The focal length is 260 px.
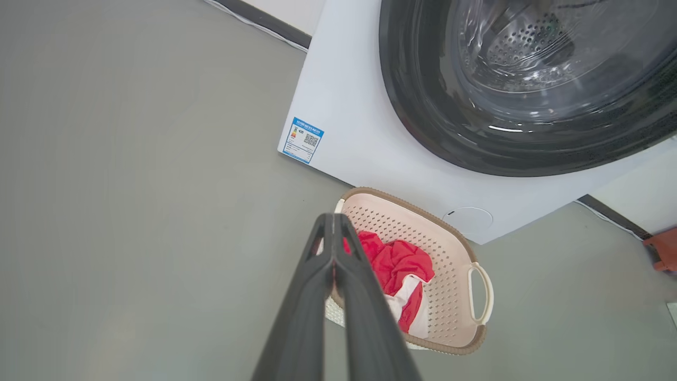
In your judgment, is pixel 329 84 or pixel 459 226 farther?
pixel 459 226

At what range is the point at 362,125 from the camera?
50.7cm

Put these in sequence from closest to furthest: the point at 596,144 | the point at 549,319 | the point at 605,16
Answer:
the point at 605,16 → the point at 596,144 → the point at 549,319

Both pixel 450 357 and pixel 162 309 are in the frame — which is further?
pixel 450 357

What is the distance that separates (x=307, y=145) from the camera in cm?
58.2

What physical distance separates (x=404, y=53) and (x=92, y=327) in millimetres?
600

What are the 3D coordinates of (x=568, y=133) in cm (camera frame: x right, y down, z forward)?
(38.3, -8.4, 41.4)

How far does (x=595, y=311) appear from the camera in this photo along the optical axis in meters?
0.76

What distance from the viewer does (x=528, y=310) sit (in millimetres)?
658

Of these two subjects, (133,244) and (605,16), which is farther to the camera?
(133,244)

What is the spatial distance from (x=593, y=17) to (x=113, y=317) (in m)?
0.81

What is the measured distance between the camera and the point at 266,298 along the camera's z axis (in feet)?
1.50

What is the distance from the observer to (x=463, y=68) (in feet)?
1.31

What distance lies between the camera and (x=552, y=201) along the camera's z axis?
1.755 ft

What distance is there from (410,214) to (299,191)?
10.06 inches

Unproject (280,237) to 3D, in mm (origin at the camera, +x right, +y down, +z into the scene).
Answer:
(-115, 111, 529)

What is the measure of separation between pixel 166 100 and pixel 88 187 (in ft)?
0.88

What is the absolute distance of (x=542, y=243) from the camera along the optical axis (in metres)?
0.84

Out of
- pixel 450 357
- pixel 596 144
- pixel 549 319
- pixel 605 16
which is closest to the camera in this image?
pixel 605 16

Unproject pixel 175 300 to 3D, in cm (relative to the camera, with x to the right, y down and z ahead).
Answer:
(-25.7, 18.7, 40.7)

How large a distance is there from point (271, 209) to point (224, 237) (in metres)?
0.11

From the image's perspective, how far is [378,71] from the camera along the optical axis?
0.42 m

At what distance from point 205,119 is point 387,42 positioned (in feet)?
1.55
